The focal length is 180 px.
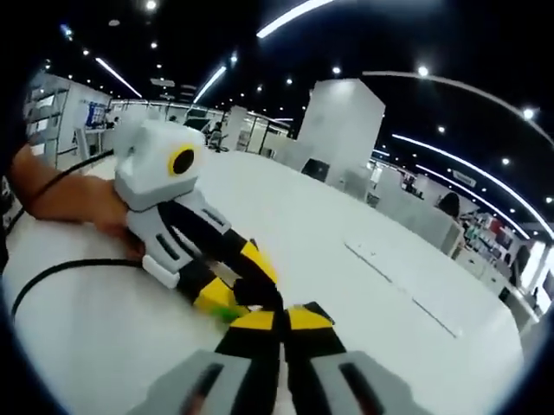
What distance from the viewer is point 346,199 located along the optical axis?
83.0 cm

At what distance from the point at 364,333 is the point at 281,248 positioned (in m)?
0.162

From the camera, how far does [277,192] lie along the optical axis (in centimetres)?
55.4

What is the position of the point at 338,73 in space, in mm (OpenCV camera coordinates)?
(1030, -2509, 2272)

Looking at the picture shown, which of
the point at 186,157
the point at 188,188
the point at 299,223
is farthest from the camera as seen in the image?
the point at 299,223

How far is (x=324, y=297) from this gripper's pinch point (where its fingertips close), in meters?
0.077

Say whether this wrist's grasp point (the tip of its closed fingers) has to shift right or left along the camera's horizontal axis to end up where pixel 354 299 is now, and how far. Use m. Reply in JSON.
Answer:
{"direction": "right", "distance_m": 0.080}

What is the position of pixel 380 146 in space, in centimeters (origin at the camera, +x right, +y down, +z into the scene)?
(314.8, -226.0, 471.3)

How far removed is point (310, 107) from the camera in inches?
117.03

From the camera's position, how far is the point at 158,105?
4.315 metres

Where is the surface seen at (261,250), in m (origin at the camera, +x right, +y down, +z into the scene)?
(-0.023, 0.042, 0.243)

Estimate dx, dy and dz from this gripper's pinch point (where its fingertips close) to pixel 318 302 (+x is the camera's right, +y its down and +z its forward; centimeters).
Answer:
(3.0, 3.4, 5.0)

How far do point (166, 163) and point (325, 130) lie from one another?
3105 millimetres

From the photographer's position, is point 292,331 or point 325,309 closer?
point 292,331

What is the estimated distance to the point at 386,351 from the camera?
121mm

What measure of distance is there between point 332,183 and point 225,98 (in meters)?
5.045

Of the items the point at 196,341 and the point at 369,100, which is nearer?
the point at 196,341

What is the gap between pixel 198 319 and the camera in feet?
0.392

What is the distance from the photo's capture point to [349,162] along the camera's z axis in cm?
278.7

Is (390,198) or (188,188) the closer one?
(188,188)

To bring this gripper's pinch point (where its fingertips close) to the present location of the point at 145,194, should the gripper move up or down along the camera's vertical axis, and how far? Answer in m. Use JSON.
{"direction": "up", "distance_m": 0.073}

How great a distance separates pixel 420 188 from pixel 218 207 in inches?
246.63

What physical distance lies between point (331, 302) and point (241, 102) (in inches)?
261.95

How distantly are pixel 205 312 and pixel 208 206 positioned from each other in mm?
103

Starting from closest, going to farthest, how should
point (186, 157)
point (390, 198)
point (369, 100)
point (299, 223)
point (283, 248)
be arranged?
point (186, 157), point (283, 248), point (299, 223), point (390, 198), point (369, 100)

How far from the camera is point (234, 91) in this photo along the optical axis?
4544mm

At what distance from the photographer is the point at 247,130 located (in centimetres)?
547.0
